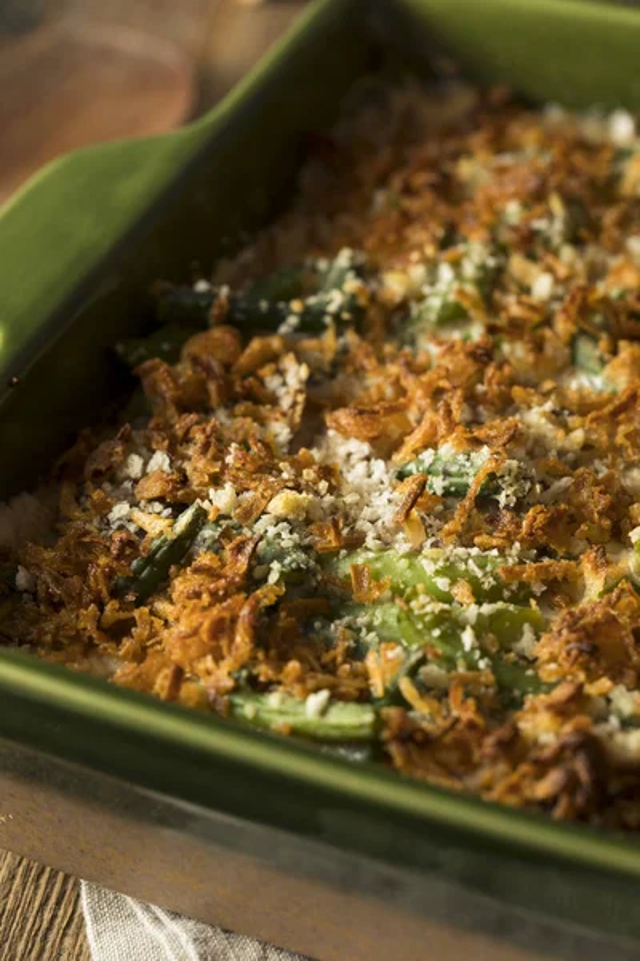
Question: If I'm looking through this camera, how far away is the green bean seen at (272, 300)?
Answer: 54.3 cm.

